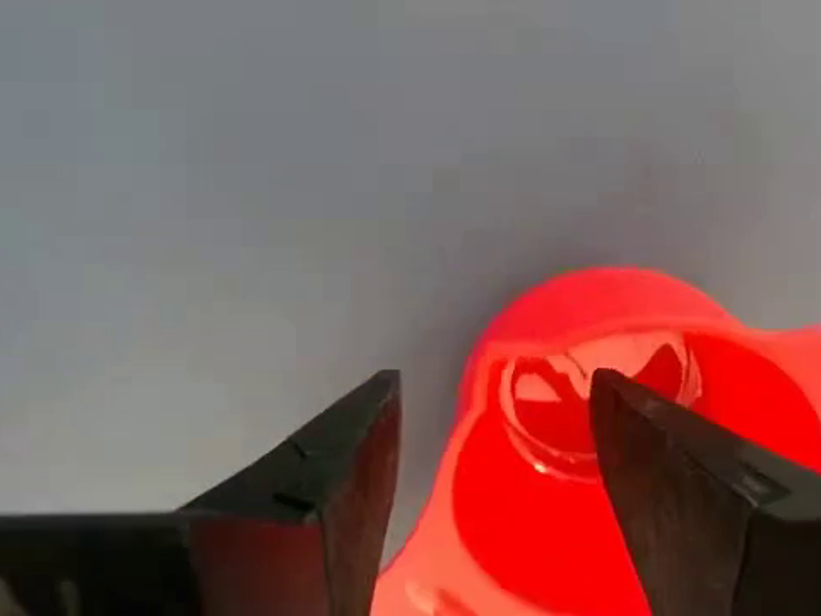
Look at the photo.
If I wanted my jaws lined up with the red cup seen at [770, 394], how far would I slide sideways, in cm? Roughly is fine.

Right by 5 cm.

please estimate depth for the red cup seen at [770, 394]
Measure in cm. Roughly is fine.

11 cm.

